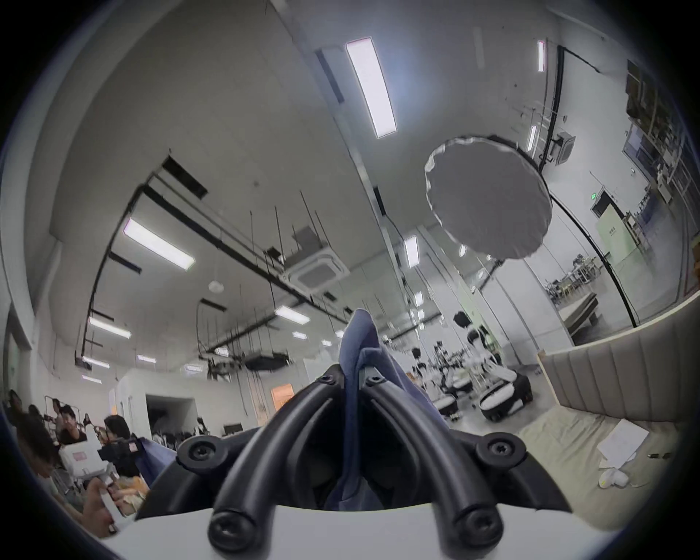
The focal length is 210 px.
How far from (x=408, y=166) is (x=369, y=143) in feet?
4.63

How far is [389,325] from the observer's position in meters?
9.76

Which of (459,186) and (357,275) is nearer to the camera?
(459,186)

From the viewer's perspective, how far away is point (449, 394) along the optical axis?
11.704ft

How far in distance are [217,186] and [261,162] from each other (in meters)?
1.08

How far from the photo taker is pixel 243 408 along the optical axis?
21.176 ft

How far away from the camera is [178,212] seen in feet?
6.84

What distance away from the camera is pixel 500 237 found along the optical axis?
104.6cm

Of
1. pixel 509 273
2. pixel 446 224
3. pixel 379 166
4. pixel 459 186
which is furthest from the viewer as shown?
pixel 379 166

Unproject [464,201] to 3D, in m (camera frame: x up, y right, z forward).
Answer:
(0.472, 0.691, 1.073)

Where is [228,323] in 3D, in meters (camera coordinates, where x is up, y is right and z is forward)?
(-1.838, -5.081, 7.633)

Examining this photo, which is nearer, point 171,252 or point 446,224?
point 446,224

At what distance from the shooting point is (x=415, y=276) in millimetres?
8087

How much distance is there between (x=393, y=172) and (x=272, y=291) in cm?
531.0

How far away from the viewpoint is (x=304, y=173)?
414.9cm

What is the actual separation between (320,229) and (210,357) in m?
6.21

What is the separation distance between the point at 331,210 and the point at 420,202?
9.838 ft

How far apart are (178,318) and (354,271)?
23.835 feet

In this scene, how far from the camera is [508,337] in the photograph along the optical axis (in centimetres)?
334.3

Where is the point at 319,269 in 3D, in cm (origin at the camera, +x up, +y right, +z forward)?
(18.8, -54.7, 369.1)

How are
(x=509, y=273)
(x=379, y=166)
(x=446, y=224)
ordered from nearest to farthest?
1. (x=446, y=224)
2. (x=509, y=273)
3. (x=379, y=166)

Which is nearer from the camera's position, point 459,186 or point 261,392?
point 459,186

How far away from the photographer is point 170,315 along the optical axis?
577.6cm
